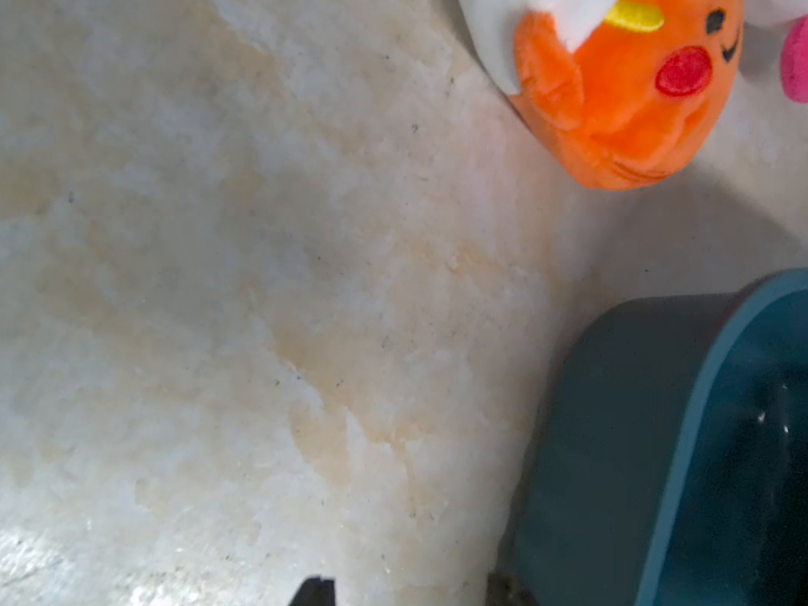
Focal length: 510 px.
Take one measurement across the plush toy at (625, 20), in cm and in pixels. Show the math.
True size ≈ 7.3 cm
Endpoints: (466, 20), (741, 20)
Apparent size = 741 - 466 = 275 px
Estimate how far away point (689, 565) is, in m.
0.217
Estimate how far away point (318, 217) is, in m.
0.150
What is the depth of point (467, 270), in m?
0.171
